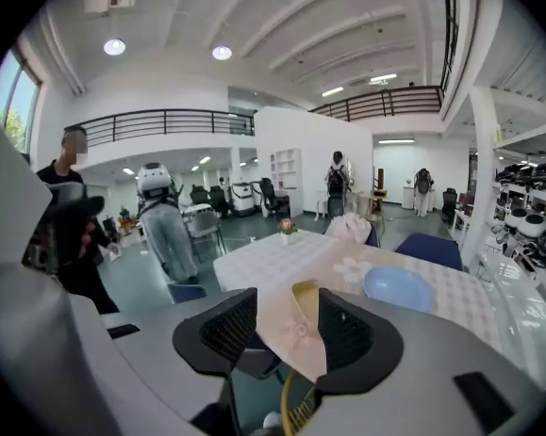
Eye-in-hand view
[request] Where in the image do you see any container, and how far from the camera (in metres)?
[reply] x=306, y=296, 0.41 m
[request] From the camera, how far is point x=284, y=321? Tell me briefly.
[reply] About 0.34 m from the camera.
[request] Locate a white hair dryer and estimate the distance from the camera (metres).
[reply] I'd need a view that shows the white hair dryer, and this one doesn't.
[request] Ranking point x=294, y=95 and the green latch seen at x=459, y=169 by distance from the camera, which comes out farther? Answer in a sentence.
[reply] This photo doesn't show any green latch.
[request] Could you tell me how far apart point x=371, y=295 and point x=314, y=212 really are? Tell me briefly.
[reply] approx 3.64 m
